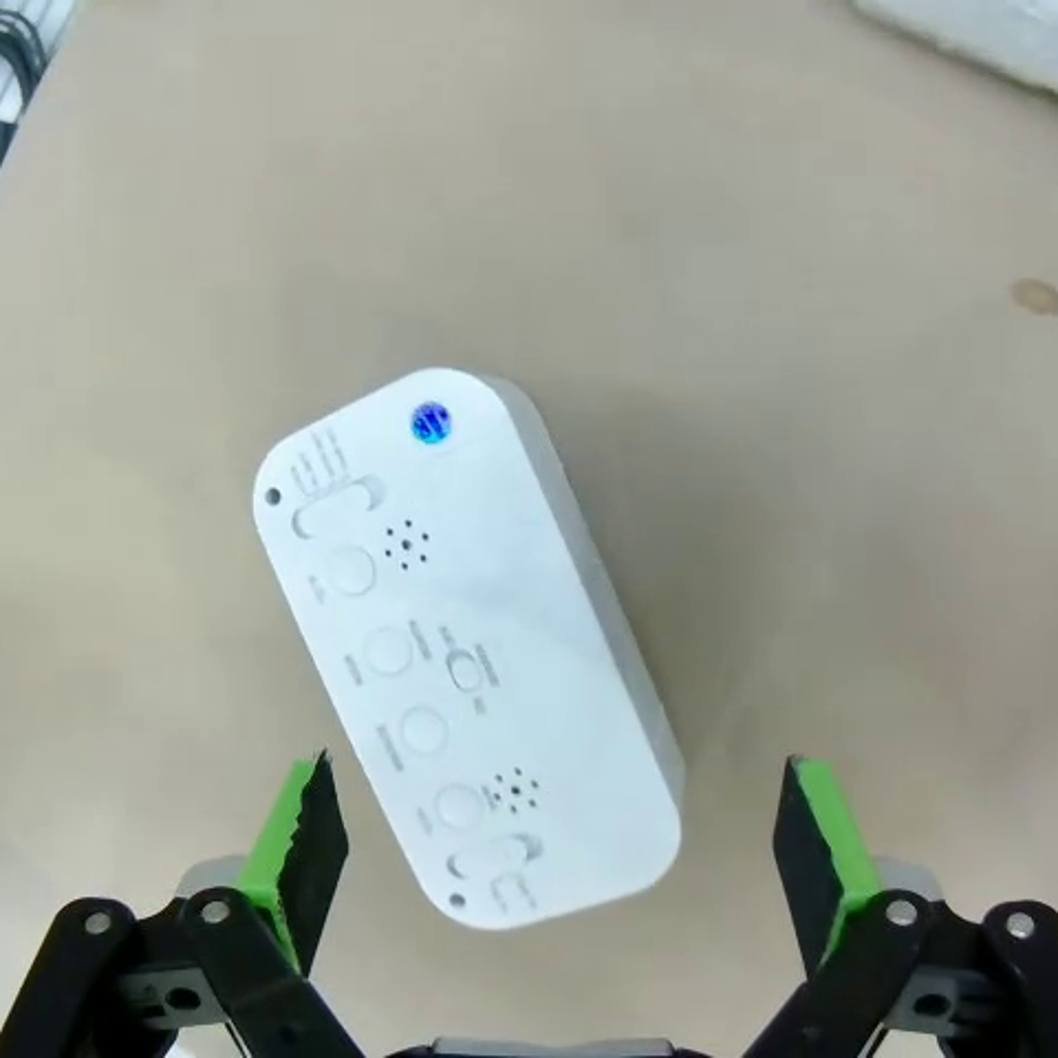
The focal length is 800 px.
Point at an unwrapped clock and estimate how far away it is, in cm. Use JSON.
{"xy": [466, 649], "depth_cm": 18.0}
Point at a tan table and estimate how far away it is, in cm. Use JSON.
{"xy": [867, 441], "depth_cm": 20.3}
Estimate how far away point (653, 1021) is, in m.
0.234
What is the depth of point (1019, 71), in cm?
16.9
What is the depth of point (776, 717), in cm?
21.6
